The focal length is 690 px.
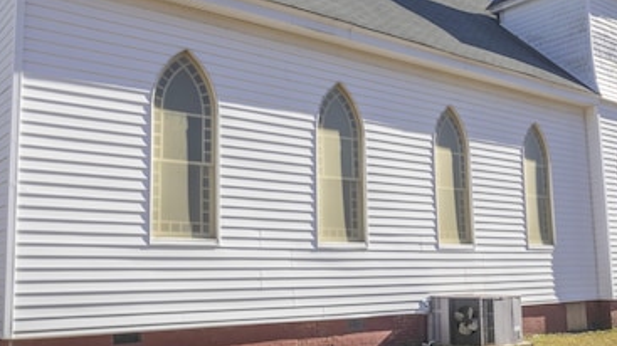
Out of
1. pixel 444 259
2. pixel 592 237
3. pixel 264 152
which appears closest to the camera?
pixel 264 152

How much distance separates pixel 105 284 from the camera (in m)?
9.26

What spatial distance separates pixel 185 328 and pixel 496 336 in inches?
243

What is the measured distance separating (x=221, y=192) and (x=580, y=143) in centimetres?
1084

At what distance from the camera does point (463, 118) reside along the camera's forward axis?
14.7 m

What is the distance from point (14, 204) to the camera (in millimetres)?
8683

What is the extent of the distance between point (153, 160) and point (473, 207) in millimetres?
7397

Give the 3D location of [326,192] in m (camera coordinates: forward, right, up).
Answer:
(12.23, 0.33, -0.35)

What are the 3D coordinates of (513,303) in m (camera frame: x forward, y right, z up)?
(13.44, 4.02, -2.56)

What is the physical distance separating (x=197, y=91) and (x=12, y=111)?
2855 millimetres

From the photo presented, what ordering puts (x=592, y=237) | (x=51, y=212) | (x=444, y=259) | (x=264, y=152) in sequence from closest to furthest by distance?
(x=51, y=212) < (x=264, y=152) < (x=444, y=259) < (x=592, y=237)

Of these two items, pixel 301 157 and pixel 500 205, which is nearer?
pixel 301 157

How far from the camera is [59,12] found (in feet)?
31.1

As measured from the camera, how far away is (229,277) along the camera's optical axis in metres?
10.5

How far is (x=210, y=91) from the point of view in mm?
10806

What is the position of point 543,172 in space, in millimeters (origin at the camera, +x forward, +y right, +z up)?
(16569, 5650, 17)

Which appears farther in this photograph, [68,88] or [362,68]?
[362,68]

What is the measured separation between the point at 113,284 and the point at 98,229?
2.59ft

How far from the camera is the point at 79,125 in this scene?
30.8 ft

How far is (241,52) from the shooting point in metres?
11.3

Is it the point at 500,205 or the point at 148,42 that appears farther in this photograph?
the point at 500,205

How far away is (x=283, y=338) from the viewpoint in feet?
36.2

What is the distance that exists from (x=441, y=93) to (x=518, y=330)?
503 centimetres
